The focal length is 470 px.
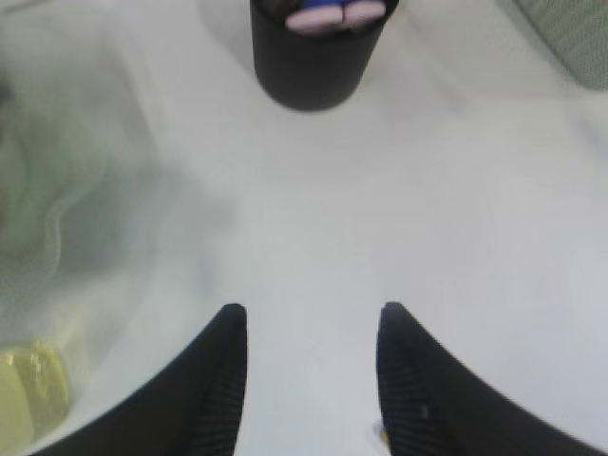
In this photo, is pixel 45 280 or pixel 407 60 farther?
pixel 407 60

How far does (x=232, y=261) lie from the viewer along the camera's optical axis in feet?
1.033

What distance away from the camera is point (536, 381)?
1.042ft

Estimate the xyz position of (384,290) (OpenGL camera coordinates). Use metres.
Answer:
(0.055, -0.053, -0.319)

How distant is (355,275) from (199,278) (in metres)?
0.106

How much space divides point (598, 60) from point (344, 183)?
194 millimetres

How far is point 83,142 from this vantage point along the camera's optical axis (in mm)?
310

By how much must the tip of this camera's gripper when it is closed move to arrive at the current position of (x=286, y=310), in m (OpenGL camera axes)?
(-0.014, -0.034, -0.192)

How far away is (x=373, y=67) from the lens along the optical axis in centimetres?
34.6

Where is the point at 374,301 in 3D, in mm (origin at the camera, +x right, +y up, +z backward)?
(48, -61, -317)

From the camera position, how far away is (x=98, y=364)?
0.981 feet

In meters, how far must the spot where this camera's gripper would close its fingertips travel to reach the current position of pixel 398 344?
0.030

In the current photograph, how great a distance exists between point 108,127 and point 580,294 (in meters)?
0.347

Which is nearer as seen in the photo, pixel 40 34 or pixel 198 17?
pixel 40 34

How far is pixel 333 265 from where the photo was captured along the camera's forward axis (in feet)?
1.047

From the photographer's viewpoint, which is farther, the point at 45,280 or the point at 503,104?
the point at 503,104

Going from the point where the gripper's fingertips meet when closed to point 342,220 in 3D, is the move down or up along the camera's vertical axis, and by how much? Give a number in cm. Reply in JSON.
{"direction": "up", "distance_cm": 2.6}

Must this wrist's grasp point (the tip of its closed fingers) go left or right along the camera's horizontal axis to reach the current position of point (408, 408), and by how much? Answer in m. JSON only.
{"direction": "right", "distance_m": 0.018}

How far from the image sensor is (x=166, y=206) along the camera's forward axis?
12.51 inches

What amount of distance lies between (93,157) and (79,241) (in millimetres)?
57

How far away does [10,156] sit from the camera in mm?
313

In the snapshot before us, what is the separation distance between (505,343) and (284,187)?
0.605ft

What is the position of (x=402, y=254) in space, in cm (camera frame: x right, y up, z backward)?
(6.8, -2.9, -32.4)

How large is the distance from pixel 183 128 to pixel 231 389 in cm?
25.8

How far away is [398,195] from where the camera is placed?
0.331 meters
